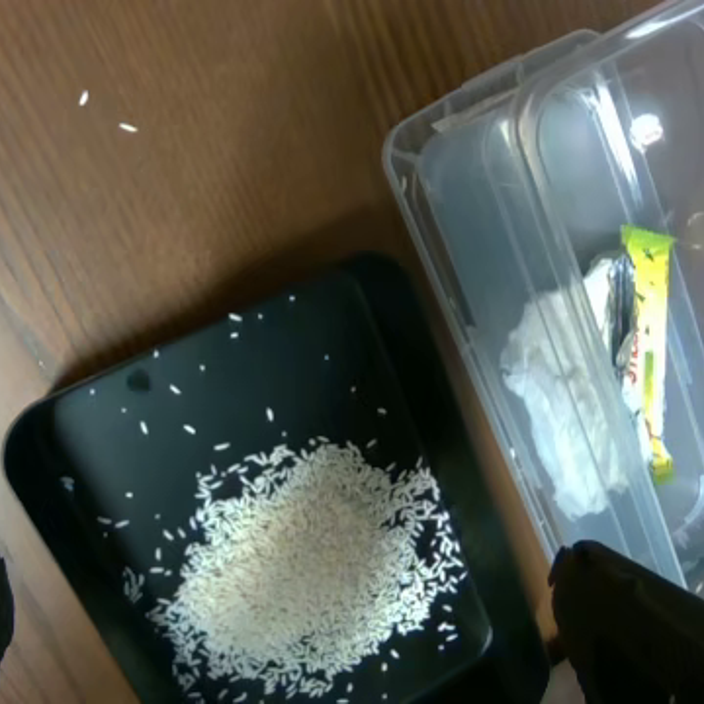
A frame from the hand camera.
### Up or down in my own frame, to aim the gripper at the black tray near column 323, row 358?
Down.

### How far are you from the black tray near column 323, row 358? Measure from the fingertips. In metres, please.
0.228 m.

